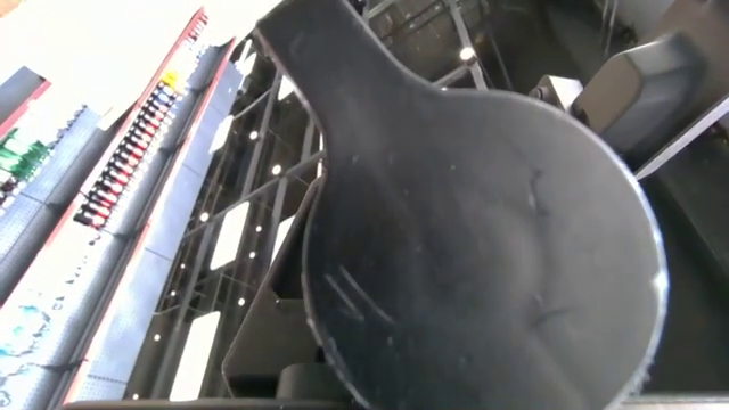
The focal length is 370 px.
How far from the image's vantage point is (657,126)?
190 mm

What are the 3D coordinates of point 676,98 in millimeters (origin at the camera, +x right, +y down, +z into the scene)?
(155, -52, 180)

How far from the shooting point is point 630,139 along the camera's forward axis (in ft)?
0.639

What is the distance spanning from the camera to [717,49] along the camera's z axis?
0.571 feet

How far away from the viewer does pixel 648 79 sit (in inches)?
6.87

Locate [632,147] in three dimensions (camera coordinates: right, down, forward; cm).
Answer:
(14.7, -3.1, 19.8)

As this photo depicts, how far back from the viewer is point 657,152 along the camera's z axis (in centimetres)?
19.4

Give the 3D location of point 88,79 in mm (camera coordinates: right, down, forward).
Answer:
(-603, -277, 810)

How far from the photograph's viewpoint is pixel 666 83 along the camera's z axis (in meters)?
0.177

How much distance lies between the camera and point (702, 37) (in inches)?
7.03

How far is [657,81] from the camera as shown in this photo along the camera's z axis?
175 mm

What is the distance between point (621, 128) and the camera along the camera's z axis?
0.188 m
